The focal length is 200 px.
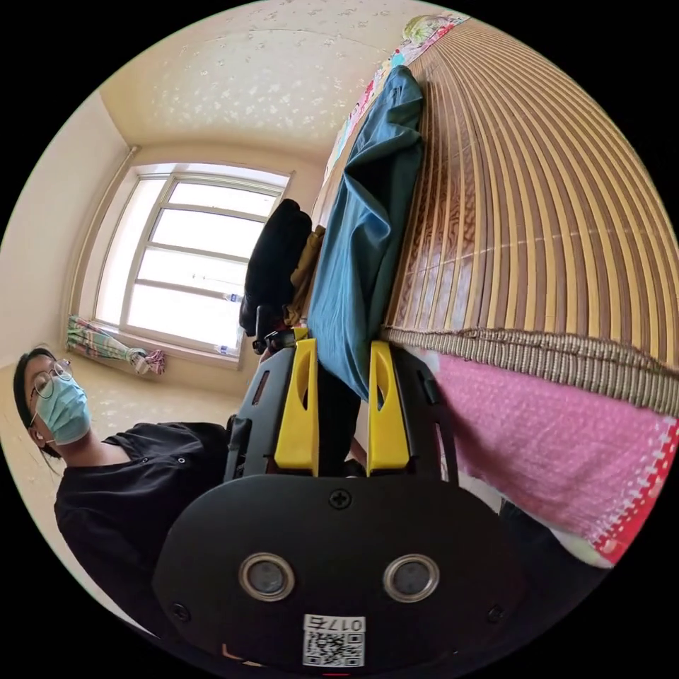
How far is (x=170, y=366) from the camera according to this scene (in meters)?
1.741

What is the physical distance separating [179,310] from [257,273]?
2048 mm

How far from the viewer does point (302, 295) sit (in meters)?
0.664

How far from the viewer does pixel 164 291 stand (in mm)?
1771

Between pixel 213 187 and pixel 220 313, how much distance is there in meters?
1.669

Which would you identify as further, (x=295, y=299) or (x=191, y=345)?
(x=191, y=345)

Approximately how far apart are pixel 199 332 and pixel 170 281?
0.762 meters

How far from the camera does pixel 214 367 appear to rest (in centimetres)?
190.6

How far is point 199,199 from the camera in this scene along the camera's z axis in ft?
5.510

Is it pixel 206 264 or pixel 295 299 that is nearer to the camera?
pixel 295 299

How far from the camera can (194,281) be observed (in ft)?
6.112

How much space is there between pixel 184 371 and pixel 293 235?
6.792ft

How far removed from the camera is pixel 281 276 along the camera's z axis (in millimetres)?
632

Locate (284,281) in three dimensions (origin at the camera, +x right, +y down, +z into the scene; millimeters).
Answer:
(-185, -224, 640)

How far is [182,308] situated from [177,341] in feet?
1.284

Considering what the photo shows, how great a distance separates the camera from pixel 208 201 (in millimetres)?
1719

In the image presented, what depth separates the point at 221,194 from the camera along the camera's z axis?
174.4cm

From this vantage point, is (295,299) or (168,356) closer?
(295,299)

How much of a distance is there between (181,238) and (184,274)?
19.19 inches

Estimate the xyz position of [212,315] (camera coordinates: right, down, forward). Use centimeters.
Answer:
(-143.4, -36.1, 196.5)

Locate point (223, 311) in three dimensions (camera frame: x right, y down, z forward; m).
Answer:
(-1.303, -0.398, 1.989)
